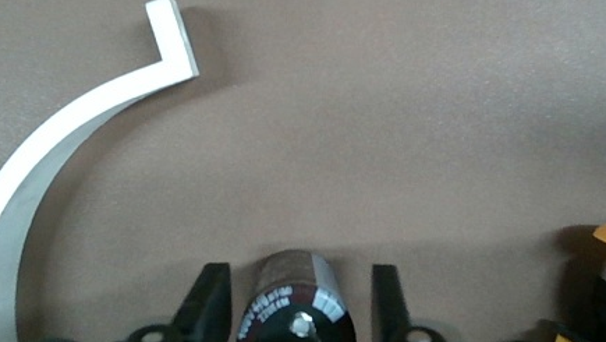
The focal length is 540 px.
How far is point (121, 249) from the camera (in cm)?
17.1
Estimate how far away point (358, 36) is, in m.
0.18
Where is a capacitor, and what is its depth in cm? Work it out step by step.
Location: (296, 339)
Opposite edges: (240, 327), (353, 327)
Span in the image = 353 - 240 = 113 px
True span ≈ 2.7 cm
Depth = focal length * true span / span in the image = 540 * 2.7 / 113 = 12.9 cm
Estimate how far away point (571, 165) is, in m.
0.18
